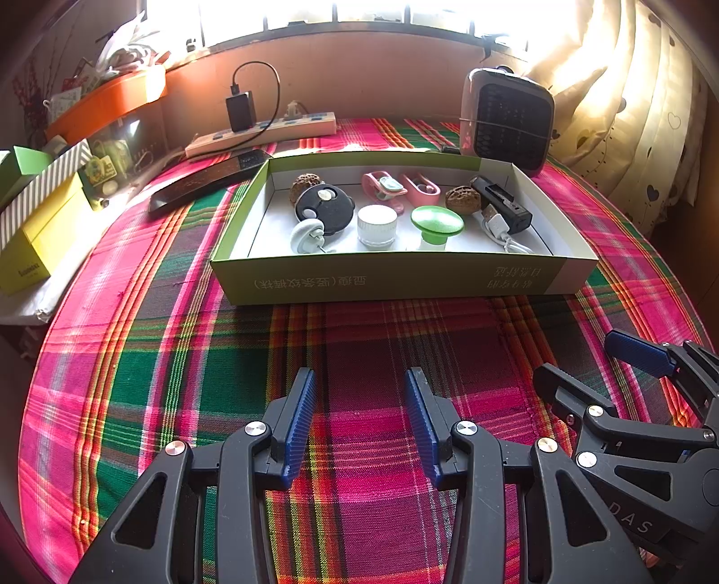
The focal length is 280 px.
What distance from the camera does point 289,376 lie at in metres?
0.129

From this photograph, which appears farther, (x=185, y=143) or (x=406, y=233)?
(x=185, y=143)

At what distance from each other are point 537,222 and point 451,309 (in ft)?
0.450

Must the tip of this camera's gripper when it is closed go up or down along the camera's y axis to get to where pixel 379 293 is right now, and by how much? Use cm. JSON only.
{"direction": "up", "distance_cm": 4.2}

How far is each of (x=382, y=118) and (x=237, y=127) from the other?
279mm

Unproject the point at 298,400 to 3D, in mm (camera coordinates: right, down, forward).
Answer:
(-22, 34, 93)

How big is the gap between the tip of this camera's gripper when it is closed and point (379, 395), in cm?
1.4

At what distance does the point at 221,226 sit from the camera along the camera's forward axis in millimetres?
213

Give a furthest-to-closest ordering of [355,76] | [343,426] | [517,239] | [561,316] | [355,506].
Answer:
[355,76] → [517,239] → [561,316] → [343,426] → [355,506]

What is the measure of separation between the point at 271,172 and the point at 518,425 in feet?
0.879

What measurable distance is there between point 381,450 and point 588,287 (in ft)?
0.651

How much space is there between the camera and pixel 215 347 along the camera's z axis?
0.455 ft

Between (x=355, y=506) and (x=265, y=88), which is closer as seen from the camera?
(x=355, y=506)

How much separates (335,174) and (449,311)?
0.541 feet

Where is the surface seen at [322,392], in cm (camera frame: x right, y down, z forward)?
(-1.7, 4.1, 12.4)

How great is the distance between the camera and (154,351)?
135mm

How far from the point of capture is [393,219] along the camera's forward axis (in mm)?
175

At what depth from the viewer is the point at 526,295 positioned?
15.9 cm

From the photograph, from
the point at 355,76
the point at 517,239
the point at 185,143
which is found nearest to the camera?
the point at 517,239

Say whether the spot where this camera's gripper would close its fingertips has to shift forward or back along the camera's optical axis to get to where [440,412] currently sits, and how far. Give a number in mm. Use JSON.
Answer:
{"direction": "back", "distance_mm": 46}

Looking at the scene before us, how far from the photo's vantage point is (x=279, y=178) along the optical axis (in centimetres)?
23.2

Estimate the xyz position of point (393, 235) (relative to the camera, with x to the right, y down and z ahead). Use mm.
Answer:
(23, -48, 183)

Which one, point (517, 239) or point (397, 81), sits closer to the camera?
point (517, 239)

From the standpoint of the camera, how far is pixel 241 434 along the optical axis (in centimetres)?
7.3

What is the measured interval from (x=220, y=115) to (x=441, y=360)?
2.037 feet

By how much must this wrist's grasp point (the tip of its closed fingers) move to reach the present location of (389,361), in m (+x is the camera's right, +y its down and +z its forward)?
(0.015, -0.007, 0.004)

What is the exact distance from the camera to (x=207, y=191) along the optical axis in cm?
25.2
